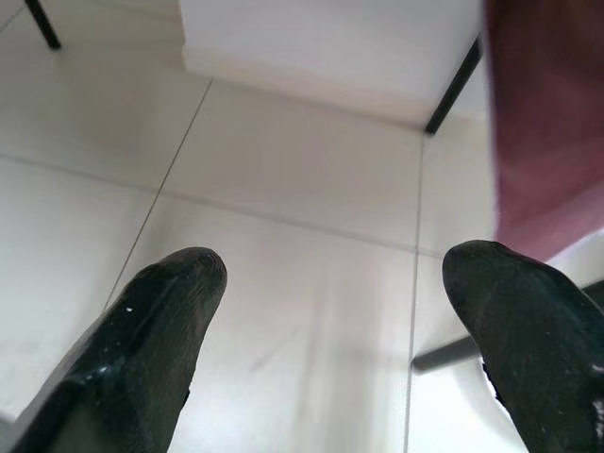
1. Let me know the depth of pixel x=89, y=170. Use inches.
Around 32.9 in.
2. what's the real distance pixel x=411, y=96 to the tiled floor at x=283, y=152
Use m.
The distance is about 0.340 m.
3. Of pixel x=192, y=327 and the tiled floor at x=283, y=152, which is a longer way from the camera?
The tiled floor at x=283, y=152, it's more distant.
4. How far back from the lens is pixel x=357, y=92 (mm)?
It's 943 mm away.
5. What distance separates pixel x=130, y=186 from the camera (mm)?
830 mm or so.
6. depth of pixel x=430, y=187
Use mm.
Estimated at 898 mm.
